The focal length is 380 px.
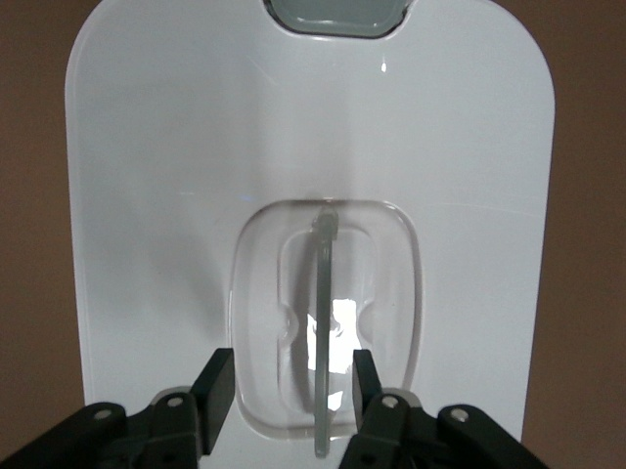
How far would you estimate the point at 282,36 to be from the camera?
0.166 m

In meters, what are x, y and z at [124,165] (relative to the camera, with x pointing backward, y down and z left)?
(-0.168, -0.033, 0.085)

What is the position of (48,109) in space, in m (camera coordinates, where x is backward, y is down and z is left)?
(-0.163, -0.056, 0.116)

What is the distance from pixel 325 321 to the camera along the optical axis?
0.630 ft

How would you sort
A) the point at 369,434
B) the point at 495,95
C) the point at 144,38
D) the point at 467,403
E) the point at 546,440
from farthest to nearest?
the point at 546,440
the point at 467,403
the point at 495,95
the point at 144,38
the point at 369,434

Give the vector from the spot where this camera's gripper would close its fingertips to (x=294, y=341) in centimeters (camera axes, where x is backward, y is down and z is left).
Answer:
(-2.9, -1.0, 0.0)

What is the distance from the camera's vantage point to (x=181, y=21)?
160mm

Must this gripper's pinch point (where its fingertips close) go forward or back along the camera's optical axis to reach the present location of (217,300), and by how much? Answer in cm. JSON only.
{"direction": "forward", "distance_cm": 1.9}

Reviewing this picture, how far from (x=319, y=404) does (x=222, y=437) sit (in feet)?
0.176

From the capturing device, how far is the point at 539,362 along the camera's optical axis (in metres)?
0.221

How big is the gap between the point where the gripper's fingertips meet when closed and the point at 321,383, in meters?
0.036

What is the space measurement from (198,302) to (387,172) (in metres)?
0.111

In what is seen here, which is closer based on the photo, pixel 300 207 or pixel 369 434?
pixel 369 434

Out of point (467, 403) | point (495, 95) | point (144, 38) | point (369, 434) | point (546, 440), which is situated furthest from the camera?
point (546, 440)

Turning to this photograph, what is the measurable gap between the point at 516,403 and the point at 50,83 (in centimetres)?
28.7

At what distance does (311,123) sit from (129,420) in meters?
0.135

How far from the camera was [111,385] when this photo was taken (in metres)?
0.183

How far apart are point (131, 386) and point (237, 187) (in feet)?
0.364

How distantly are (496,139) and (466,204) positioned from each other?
0.036 metres

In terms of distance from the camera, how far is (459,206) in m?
0.192

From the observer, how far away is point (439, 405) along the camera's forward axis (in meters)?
0.211

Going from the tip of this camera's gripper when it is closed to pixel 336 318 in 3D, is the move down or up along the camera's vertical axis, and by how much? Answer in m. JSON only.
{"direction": "up", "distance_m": 0.022}

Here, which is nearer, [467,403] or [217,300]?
[217,300]

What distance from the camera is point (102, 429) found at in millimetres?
102

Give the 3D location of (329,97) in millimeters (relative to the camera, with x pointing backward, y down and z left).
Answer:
(-173, -65, -6)

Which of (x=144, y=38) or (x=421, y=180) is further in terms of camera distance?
(x=421, y=180)

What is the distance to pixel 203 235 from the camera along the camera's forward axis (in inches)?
6.99
